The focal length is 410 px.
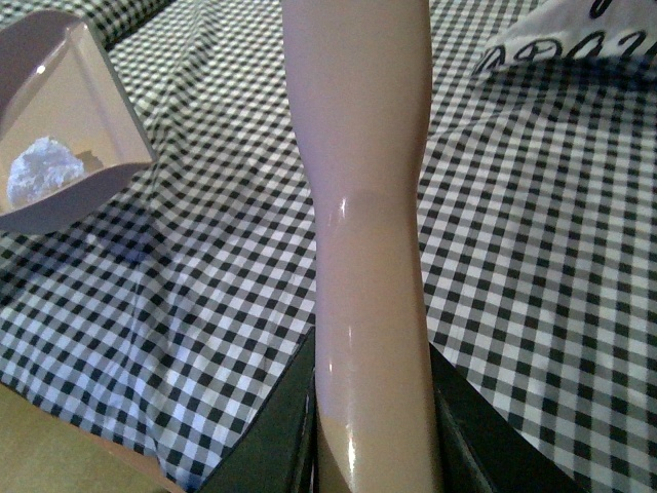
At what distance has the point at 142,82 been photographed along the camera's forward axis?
0.606 m

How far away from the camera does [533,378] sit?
0.294m

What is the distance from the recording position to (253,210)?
0.432 meters

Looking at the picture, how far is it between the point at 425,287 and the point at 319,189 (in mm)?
273

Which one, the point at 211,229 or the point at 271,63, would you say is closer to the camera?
the point at 211,229

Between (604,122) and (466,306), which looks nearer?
(466,306)

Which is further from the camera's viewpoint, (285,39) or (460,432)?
(285,39)

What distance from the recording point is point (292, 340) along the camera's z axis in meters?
0.338

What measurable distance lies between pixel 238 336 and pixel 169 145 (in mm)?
280

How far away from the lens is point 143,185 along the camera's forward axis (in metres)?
0.470

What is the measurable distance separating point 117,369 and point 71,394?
0.045 metres

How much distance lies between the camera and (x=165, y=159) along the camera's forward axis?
482 millimetres

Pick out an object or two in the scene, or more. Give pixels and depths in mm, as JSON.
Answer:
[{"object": "brush handle", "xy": [364, 237], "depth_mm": 85}, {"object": "wad", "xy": [42, 169], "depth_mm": 368}, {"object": "dustpan", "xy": [62, 154], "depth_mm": 375}]

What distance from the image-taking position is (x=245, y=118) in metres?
0.529

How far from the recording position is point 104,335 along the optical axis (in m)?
0.363

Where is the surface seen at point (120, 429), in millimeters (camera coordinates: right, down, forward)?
(-167, 144, 325)

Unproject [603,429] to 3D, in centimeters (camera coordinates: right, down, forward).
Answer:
(18.3, 11.9, 26.9)

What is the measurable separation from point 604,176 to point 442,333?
9.29 inches
